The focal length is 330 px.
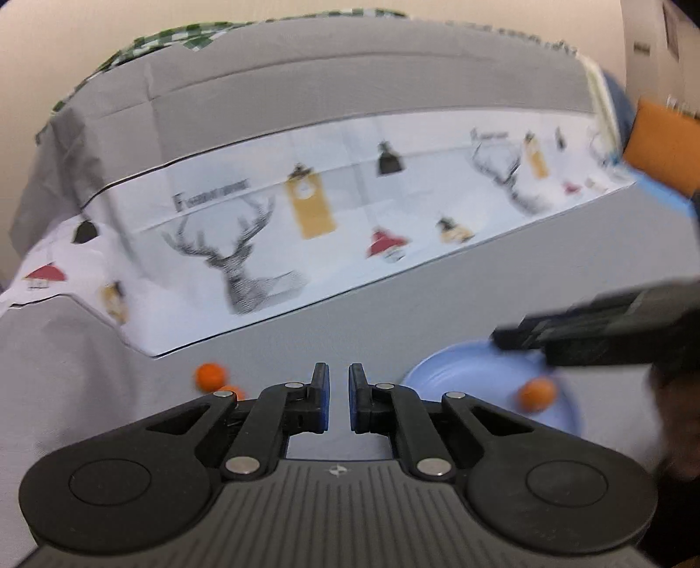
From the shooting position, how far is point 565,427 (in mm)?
250

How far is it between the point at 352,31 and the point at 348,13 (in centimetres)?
8.3

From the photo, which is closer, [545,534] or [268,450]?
[545,534]

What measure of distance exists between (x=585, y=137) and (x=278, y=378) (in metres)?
1.152

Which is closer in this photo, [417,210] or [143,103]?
[143,103]

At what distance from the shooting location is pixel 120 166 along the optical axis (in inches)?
15.96

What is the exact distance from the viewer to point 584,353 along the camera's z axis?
125 mm

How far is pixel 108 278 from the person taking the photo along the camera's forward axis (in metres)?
0.373

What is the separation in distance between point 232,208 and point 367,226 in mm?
232

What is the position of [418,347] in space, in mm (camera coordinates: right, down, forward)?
(94, 66, 383)

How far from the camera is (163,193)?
0.452 metres

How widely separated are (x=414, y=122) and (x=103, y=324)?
627mm

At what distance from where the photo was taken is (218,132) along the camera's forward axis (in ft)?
1.518

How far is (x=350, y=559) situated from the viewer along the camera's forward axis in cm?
3.7

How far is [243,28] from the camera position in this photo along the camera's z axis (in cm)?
42.3

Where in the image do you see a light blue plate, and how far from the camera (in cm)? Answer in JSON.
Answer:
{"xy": [441, 372], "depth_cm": 33.4}

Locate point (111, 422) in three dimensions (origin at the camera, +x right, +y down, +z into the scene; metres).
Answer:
(-0.241, 0.137, 0.261)

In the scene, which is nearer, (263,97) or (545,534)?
(545,534)
